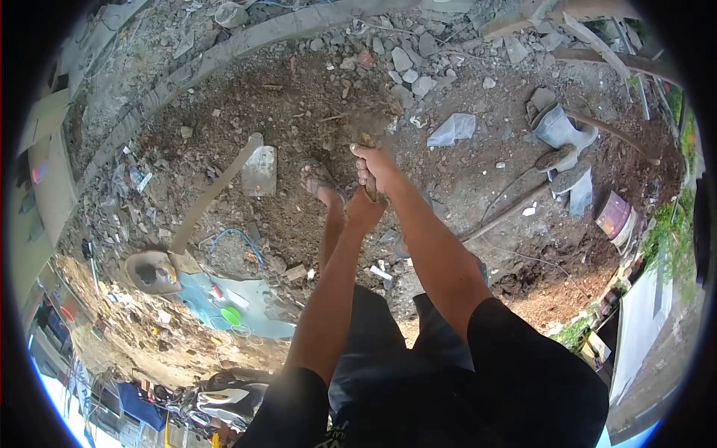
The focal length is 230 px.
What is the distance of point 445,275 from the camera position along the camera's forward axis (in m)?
0.336

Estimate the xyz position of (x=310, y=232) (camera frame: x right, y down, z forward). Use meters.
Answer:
(-0.235, 0.013, 1.044)

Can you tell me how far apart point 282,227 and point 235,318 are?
31.91 inches

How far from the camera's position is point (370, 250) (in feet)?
3.585

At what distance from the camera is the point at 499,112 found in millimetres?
771

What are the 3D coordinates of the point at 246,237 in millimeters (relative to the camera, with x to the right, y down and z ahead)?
(-537, 34, 982)

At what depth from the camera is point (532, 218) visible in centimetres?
100.9

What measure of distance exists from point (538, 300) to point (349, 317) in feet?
5.798

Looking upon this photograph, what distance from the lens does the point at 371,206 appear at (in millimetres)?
468

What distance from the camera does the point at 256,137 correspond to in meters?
0.784

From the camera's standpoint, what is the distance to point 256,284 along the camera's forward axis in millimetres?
1168

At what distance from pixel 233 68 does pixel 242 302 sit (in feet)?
4.259

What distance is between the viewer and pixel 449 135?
836 mm

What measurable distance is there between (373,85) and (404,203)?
1.978 ft

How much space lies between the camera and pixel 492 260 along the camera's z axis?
1.187 m

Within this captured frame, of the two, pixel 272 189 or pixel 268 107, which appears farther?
pixel 272 189

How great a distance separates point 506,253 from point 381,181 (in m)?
1.063

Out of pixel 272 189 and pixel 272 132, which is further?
pixel 272 189

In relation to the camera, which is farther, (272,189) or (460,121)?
(272,189)

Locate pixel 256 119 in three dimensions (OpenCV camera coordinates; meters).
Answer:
(-0.434, -0.459, 0.800)

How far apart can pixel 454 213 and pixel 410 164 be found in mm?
325
